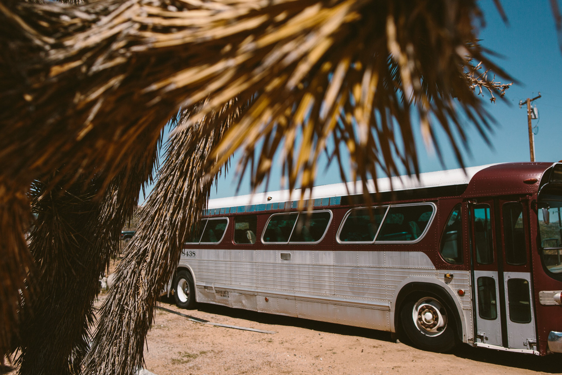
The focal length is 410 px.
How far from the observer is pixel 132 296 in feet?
9.08

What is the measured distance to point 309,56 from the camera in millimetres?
813

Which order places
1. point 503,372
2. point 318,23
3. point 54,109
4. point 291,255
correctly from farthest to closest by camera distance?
point 291,255
point 503,372
point 54,109
point 318,23

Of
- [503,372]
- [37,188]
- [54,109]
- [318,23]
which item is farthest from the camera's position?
[503,372]

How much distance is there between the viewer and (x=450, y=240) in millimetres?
6691

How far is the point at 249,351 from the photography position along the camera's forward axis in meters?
7.29

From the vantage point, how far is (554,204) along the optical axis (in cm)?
607

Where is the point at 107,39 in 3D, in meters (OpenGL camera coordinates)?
(-0.44, 0.38, -1.03)

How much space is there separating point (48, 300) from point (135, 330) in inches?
46.5

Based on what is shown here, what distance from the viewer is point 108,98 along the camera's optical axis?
1008mm

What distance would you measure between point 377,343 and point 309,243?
2.27 meters

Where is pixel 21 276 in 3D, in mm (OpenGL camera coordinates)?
(-740, -253, -1199)

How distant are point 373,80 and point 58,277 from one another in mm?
3350

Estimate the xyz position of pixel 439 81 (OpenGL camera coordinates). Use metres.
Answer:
(0.41, 0.27, -1.04)

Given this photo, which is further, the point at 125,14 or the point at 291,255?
the point at 291,255

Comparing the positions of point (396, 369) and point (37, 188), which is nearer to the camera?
point (37, 188)

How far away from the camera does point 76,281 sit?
3.21m

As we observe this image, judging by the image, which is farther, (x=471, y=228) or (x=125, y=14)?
(x=471, y=228)

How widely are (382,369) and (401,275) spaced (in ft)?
5.52

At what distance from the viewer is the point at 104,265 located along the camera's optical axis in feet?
10.9

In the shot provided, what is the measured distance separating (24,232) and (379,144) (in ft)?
3.34

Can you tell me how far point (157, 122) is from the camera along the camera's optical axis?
3.86 ft

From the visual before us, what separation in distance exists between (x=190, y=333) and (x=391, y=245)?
15.0 ft
